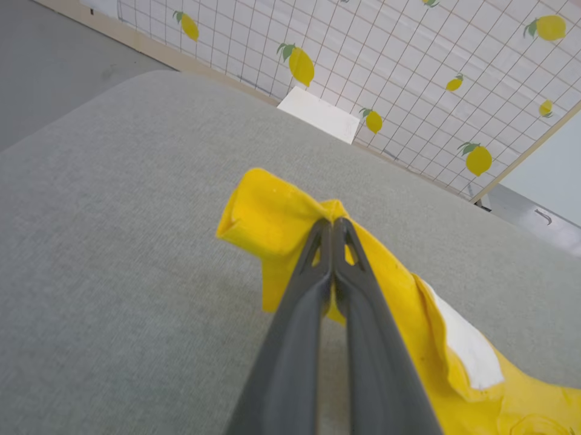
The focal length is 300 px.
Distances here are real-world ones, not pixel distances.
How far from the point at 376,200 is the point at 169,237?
0.688ft

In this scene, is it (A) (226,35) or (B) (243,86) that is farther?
(B) (243,86)

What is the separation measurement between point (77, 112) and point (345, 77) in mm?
641

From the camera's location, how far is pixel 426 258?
0.288m

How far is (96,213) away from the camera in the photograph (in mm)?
234

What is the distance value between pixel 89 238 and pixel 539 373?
15.59 inches

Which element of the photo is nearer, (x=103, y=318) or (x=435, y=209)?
(x=103, y=318)

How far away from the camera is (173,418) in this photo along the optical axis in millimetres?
175

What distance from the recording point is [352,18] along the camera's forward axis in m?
0.657

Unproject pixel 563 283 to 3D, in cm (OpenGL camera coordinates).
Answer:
(35.6, -8.7, -34.2)

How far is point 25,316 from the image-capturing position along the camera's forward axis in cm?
18.6

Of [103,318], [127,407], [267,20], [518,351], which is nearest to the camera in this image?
[127,407]

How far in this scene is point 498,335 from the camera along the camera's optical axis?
25.7 cm

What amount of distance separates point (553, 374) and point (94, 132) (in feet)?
1.610

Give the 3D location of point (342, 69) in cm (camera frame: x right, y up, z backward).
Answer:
(13.8, 39.5, -74.9)

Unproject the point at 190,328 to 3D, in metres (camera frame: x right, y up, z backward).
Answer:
(-0.065, -0.073, -0.201)

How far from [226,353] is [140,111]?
260 mm

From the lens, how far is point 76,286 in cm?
20.2

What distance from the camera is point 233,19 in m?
0.753

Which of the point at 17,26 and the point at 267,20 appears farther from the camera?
the point at 17,26

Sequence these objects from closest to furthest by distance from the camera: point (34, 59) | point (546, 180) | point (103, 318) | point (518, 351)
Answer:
point (103, 318) < point (518, 351) < point (34, 59) < point (546, 180)

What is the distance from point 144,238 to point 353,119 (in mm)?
731

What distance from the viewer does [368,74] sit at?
73.5 centimetres
